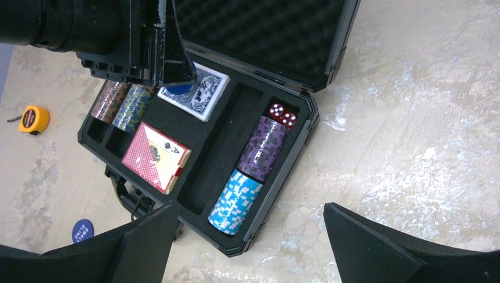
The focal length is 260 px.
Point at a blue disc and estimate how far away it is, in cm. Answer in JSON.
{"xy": [82, 228], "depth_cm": 43.9}
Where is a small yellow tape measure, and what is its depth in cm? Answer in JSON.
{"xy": [35, 117], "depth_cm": 50.9}
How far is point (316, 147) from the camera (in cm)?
33.5
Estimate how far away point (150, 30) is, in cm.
21.9
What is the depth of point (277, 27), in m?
0.30
